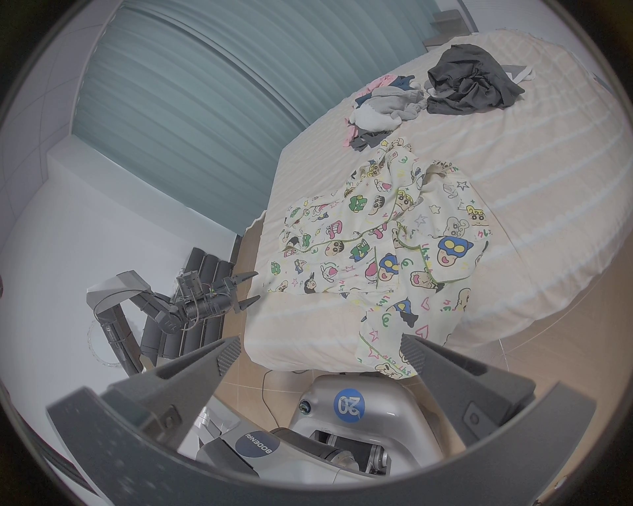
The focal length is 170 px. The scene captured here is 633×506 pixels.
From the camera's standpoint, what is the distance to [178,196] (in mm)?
1650

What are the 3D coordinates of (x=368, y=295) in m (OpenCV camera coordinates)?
(0.093, 0.076, 0.289)

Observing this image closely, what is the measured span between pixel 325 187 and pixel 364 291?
0.400 m

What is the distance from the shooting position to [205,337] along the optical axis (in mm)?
1414

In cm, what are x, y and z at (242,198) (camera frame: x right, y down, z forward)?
(-88.9, -65.0, 191.3)

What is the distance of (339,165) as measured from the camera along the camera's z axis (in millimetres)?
571

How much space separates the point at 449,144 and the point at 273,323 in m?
0.641

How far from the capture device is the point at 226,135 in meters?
1.289

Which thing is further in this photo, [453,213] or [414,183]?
[414,183]

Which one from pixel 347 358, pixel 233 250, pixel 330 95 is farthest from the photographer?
pixel 233 250

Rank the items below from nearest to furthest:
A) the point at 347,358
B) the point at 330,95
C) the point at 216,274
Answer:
the point at 347,358
the point at 330,95
the point at 216,274

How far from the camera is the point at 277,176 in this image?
1.040m

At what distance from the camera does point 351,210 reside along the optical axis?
40.1cm

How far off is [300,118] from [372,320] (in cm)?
162.5

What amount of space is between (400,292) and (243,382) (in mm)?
1384

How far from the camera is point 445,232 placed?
0.821 ft

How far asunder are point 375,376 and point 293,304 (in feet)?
1.067

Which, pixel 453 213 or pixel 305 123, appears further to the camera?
pixel 305 123

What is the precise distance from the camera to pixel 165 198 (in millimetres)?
1566

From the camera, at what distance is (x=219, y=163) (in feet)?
4.922

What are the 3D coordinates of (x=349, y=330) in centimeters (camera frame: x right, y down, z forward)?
(6.1, 14.3, 29.3)

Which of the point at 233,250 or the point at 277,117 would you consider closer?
the point at 277,117

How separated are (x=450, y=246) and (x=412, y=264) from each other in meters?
0.062
